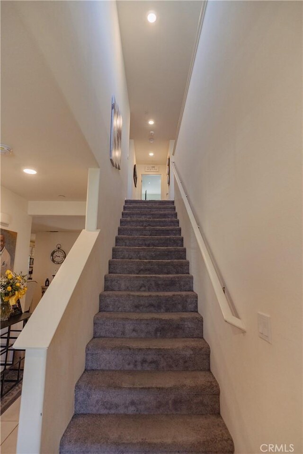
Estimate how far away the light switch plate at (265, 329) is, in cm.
96.7
